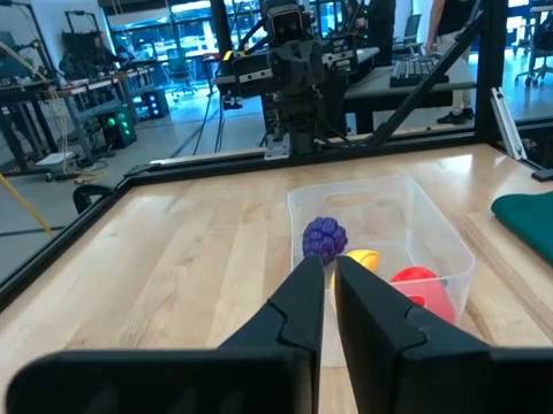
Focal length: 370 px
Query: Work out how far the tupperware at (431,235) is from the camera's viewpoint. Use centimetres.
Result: 38.6 cm.
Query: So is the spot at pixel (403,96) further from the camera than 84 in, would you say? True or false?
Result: False.
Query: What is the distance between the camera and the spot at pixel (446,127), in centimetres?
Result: 79.5 cm.
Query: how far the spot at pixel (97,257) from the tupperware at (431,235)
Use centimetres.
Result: 43.7 cm.
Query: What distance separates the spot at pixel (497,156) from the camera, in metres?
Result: 0.640 m.
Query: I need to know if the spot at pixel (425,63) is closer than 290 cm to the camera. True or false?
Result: True.
